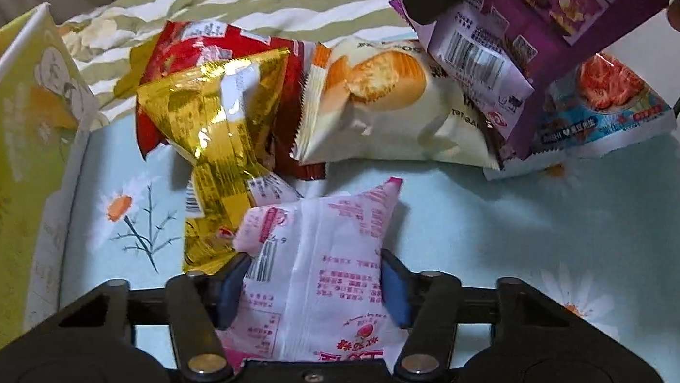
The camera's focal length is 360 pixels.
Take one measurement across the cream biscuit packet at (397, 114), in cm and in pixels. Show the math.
Real size ~ 6.6 cm
Edges: (396, 159), (399, 41)
Apparent size = sqrt((399 - 396)**2 + (159 - 41)**2) = 118 px
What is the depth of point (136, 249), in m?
0.20
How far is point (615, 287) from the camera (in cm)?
13.7
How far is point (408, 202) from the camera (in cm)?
19.6
